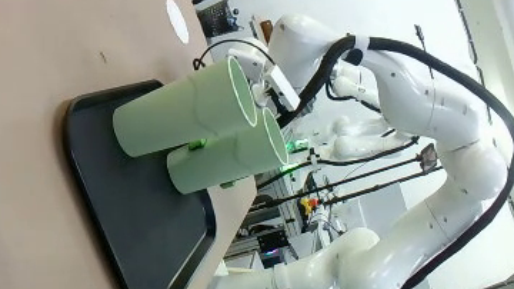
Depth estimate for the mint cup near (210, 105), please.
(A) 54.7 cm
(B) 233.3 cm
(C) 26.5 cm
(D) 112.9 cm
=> (A)
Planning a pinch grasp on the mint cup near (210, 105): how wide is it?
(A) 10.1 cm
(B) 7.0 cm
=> (B)
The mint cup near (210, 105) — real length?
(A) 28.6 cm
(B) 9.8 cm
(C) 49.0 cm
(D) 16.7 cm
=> (D)
